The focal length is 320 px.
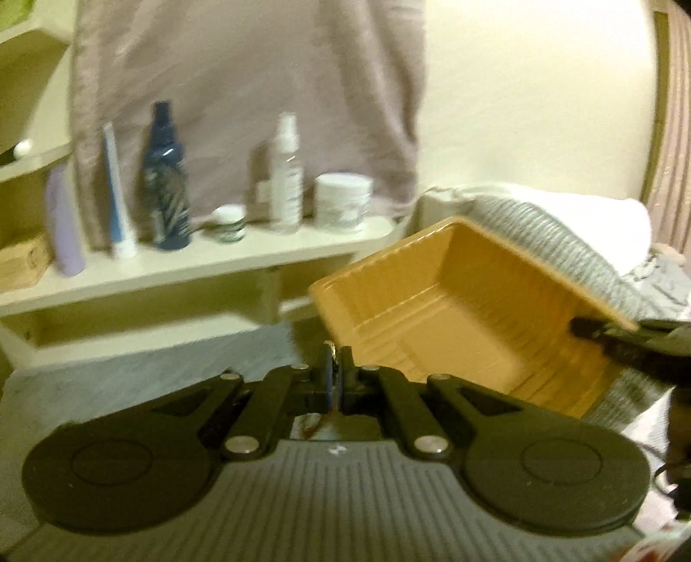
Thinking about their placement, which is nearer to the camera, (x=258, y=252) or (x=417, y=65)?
(x=258, y=252)

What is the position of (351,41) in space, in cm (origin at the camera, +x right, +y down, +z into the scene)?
(1.6, -26.2, 29.6)

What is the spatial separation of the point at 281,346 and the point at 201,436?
261 millimetres

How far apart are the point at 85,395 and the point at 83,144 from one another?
0.810 ft

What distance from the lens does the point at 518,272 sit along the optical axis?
0.296 m

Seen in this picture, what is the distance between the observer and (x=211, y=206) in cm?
33.0

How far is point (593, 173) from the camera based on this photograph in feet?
2.657

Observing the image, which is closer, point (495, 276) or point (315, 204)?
point (495, 276)

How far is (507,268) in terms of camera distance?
309 mm

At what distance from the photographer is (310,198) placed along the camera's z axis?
0.376 meters

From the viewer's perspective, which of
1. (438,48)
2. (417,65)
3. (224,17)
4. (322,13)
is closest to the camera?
(224,17)

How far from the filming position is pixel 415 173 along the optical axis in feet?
1.390

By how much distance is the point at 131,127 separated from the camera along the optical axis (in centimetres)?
24.9

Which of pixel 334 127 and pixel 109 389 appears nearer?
pixel 109 389

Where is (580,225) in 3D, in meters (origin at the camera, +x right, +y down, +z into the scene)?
(0.466, -0.092, 0.485)

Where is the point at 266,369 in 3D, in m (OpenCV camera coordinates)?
(-0.067, 0.091, 0.290)

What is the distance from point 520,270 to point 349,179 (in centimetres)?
21.0

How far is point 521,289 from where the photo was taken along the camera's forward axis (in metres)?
0.295

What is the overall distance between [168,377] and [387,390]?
25.9 centimetres

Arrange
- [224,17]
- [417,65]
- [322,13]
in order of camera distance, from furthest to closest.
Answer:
[417,65] > [322,13] > [224,17]

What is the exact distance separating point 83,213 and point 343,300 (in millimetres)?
303

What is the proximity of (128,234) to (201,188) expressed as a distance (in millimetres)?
93

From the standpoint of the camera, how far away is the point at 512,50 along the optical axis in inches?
17.67
